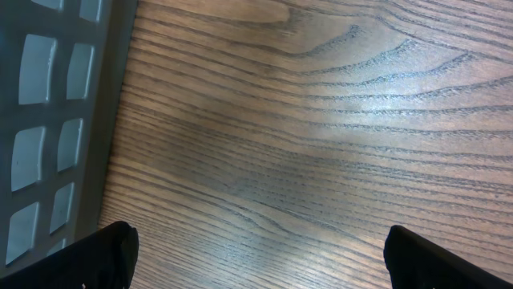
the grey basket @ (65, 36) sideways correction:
left by 8 centimeters
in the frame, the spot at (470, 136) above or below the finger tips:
above
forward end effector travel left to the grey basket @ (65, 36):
4 centimeters
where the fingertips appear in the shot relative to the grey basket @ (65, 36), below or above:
below
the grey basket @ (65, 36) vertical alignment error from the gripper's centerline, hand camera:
up by 7 centimeters
